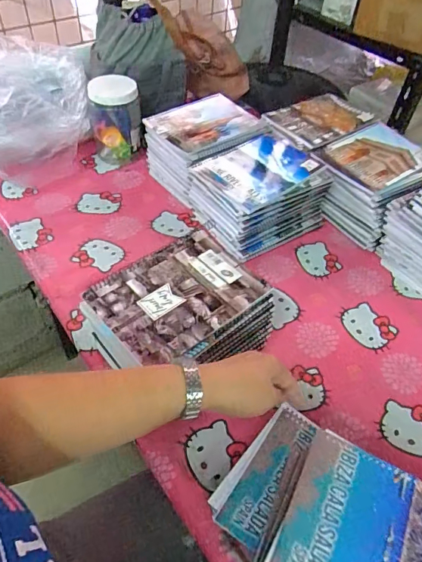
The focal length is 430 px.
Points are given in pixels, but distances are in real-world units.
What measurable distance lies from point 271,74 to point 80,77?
0.480 metres

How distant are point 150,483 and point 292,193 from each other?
19.49 inches

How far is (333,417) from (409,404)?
0.360ft

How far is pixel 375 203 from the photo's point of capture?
73.5 centimetres

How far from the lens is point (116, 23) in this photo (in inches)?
35.14

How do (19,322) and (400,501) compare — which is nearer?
(400,501)

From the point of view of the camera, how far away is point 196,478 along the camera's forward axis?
518mm

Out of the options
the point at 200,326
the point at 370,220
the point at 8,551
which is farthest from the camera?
the point at 370,220

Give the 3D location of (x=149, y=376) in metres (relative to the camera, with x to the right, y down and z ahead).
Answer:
(-0.056, 0.087, 0.393)

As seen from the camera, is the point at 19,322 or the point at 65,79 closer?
the point at 65,79

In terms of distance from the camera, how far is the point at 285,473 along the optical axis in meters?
0.468

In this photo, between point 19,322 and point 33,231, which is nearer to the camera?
point 33,231

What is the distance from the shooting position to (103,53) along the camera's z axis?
0.912 metres

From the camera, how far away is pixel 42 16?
943 mm

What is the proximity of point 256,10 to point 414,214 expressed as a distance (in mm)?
848

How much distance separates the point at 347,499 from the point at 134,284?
336 millimetres

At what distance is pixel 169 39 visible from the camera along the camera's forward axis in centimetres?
90.5

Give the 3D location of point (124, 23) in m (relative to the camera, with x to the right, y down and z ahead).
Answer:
(-0.179, -0.533, 0.888)

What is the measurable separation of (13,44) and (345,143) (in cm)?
66.6

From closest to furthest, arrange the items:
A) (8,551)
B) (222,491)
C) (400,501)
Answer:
(8,551)
(400,501)
(222,491)

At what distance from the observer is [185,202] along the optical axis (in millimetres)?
845

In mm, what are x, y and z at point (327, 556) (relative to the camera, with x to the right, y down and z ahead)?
(101, 239, 373)

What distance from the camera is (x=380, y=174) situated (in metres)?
0.753
